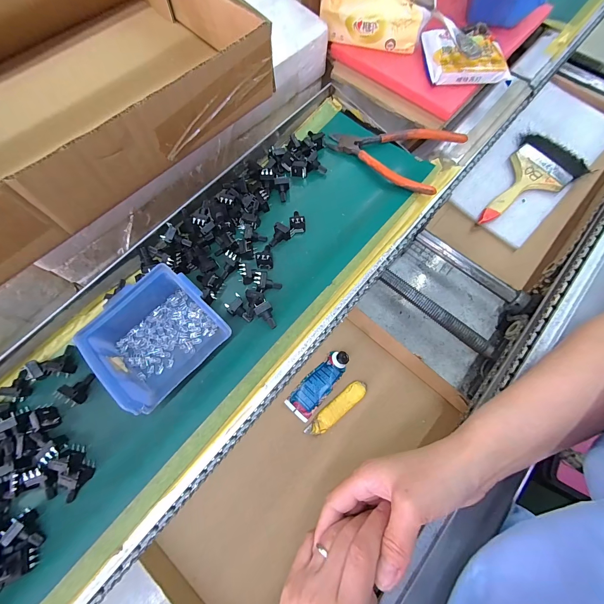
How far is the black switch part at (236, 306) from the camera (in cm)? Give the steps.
Edges: (235, 293), (249, 322)
Real size across the view ≈ 3.2 cm
Apparent size = sqrt((249 - 235)^2 + (322 - 293)^2) = 32 px
Focal length ≈ 290 px
Distance = focal length * real size / apparent size = 290 * 3.2 / 32 = 29.0 cm
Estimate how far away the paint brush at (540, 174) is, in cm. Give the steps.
Edges: (477, 219), (589, 169)
Real size across the view ≈ 19.6 cm
Apparent size = sqrt((589 - 477)^2 + (219 - 169)^2) = 123 px
Distance = focal length * real size / apparent size = 290 * 19.6 / 123 = 46.2 cm
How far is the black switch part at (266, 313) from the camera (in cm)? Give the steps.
Edges: (259, 303), (274, 328)
Real size across the view ≈ 2.9 cm
Apparent size = sqrt((274 - 259)^2 + (328 - 303)^2) = 29 px
Distance = focal length * real size / apparent size = 290 * 2.9 / 29 = 29.0 cm
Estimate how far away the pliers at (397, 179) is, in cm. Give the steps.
Edges: (324, 142), (467, 137)
Real size across the view ≈ 17.7 cm
Apparent size = sqrt((467 - 324)^2 + (142 - 137)^2) = 143 px
Distance = focal length * real size / apparent size = 290 * 17.7 / 143 = 35.9 cm
